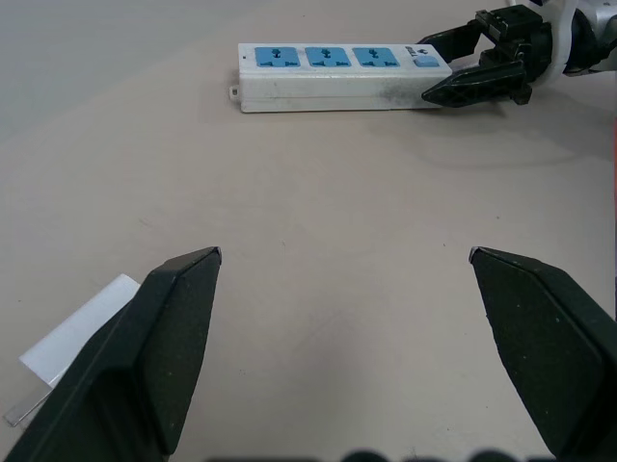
- the depth at point (301,372), in cm?
- About 16.6 cm.
- How far would I have to move to get from point (423,138) to point (301,372) in a straight line, in cm?
- Just about 19.9 cm.
- What is the depth value of point (548,361), in cm?
- Point (548,361) sits about 7.0 cm away.
- From where this photo was taken, how far away is point (329,267), in cm?
- Roughly 20.4 cm.
